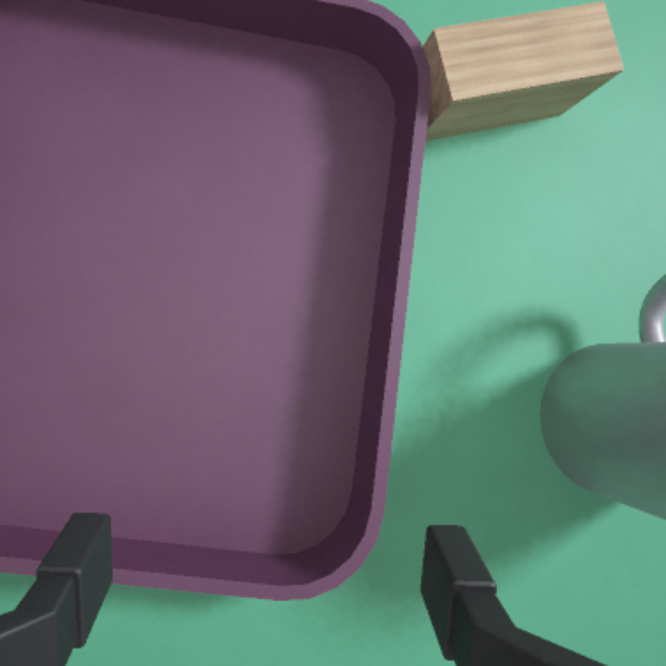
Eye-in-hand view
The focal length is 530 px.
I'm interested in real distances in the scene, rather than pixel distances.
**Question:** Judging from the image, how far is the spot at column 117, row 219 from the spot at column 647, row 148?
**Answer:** around 28.9 cm

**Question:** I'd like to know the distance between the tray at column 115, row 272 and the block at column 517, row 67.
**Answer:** around 20.7 cm

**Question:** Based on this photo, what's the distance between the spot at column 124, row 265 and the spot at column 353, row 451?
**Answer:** around 14.3 cm

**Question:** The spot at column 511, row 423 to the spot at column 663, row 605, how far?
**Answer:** around 11.8 cm

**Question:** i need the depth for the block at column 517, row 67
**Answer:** around 24.0 cm

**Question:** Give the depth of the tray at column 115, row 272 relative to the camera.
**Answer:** around 24.3 cm

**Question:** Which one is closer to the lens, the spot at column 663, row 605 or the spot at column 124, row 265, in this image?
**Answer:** the spot at column 124, row 265

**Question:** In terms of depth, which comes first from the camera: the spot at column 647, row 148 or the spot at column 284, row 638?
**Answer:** the spot at column 284, row 638

